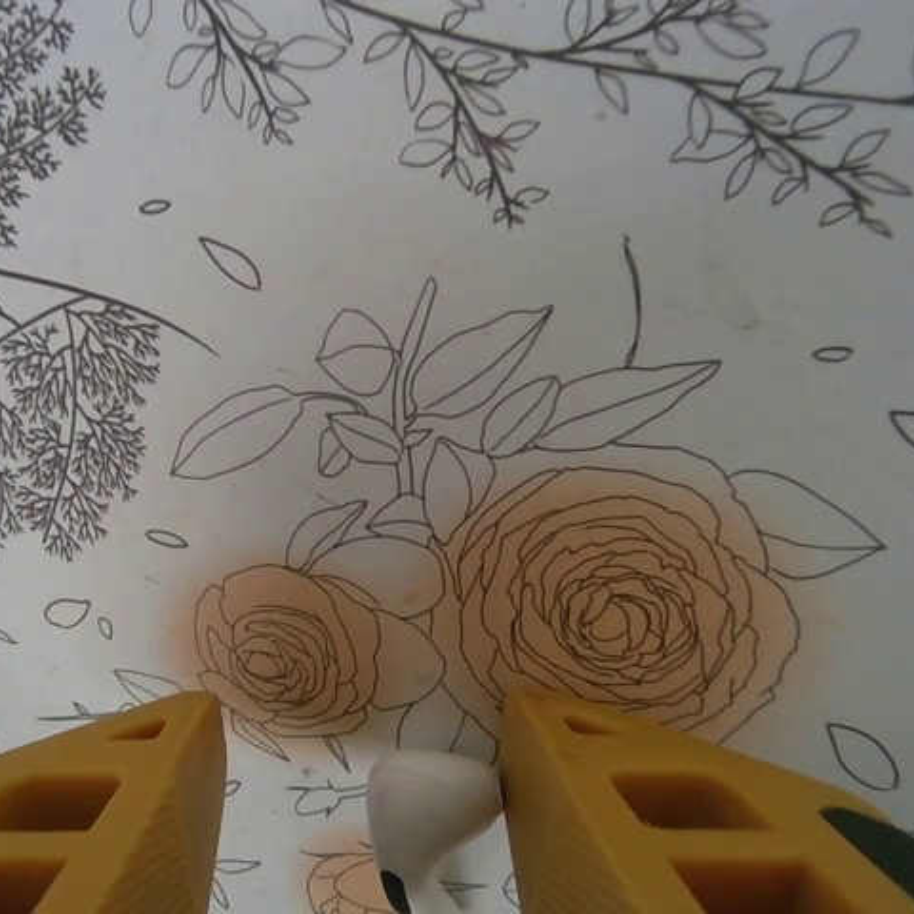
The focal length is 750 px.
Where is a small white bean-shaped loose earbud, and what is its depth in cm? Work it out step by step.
Pixel: (427, 802)
Endpoints: (368, 831), (484, 831)
Apparent size = 484 − 368 = 116 px
Real size ≈ 1.5 cm
Distance from the camera = focal length × real size ÷ apparent size = 750 × 1.5 ÷ 116 = 9.7 cm
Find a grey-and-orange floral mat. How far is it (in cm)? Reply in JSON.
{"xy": [604, 286], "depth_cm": 7.6}
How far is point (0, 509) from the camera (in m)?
0.11
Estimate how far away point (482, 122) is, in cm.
7.5
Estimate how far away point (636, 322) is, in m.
0.08
